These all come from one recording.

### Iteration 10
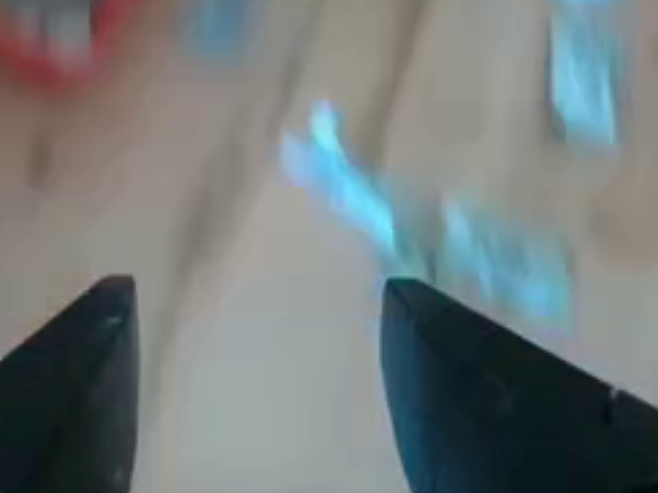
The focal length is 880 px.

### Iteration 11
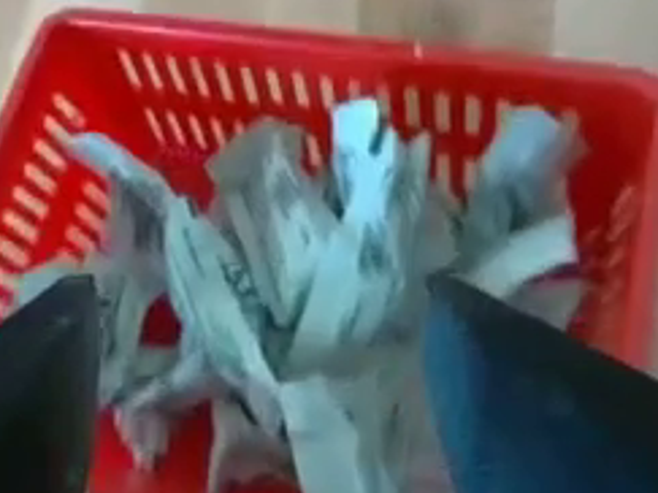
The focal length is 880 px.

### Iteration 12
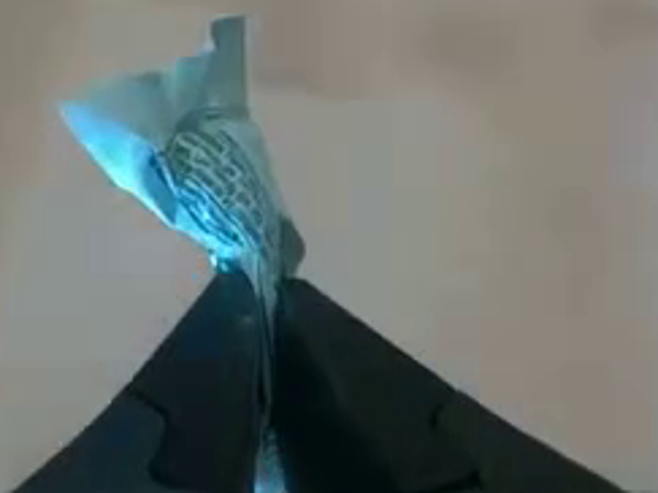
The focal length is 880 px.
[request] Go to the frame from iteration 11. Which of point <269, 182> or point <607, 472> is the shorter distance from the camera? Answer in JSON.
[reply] {"result": "point <607, 472>"}
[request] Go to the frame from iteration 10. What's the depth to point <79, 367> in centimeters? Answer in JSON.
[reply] {"result_cm": 8}
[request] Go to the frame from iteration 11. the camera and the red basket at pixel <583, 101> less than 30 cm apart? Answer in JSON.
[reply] {"result": true}
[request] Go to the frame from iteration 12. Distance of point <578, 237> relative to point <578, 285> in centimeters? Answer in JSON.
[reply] {"result_cm": 1}
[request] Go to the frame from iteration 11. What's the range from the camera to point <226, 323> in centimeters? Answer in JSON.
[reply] {"result_cm": 20}
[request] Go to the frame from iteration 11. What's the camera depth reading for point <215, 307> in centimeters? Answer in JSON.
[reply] {"result_cm": 20}
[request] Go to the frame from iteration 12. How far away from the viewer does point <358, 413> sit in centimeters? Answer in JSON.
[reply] {"result_cm": 7}
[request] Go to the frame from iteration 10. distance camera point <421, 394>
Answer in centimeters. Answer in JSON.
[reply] {"result_cm": 10}
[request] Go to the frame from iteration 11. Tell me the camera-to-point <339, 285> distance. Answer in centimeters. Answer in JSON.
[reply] {"result_cm": 19}
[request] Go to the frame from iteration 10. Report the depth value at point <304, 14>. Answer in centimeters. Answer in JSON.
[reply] {"result_cm": 37}
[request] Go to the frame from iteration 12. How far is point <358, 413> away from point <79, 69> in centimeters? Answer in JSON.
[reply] {"result_cm": 14}
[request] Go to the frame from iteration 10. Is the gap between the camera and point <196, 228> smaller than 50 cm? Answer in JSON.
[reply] {"result": true}
